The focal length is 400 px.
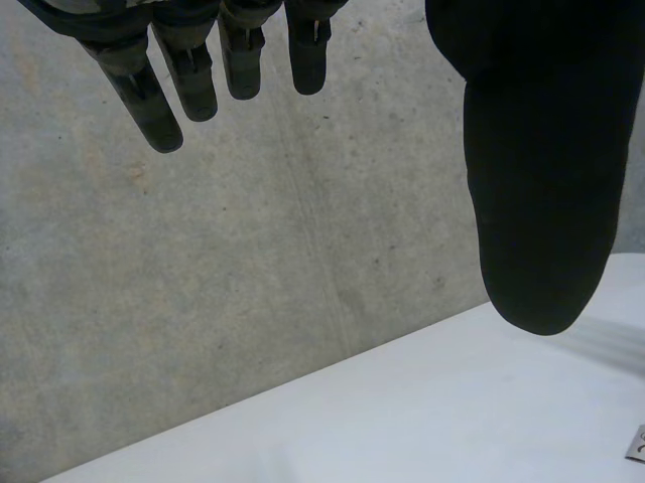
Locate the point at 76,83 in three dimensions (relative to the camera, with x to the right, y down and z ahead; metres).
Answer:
(-0.371, -0.243, 0.587)

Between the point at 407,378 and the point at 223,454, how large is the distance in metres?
0.277

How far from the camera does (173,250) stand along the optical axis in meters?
0.633

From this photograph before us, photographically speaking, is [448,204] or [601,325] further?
[448,204]

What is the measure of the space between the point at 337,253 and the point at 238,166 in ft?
0.742

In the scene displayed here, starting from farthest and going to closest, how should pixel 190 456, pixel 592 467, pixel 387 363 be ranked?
1. pixel 387 363
2. pixel 190 456
3. pixel 592 467

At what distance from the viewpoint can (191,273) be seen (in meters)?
0.642

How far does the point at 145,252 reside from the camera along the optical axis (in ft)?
2.040

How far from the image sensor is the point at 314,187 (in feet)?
2.275

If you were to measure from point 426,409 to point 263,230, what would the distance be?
371mm

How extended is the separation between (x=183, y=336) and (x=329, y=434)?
0.289m

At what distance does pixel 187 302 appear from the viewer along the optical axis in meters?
0.642

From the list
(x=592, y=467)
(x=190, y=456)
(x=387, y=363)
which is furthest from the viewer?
(x=387, y=363)

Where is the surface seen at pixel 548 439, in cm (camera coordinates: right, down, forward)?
(21.8, 18.9, 38.0)

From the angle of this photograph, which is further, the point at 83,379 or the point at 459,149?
the point at 459,149

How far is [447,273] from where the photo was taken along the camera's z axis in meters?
0.774

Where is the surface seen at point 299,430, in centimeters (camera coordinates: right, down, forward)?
(-3.2, 25.0, 52.9)

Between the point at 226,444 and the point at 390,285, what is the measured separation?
382 mm

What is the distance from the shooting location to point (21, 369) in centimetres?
58.2

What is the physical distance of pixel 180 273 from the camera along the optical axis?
637 millimetres

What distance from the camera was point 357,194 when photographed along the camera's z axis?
715 mm

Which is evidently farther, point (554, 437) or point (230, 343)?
point (230, 343)
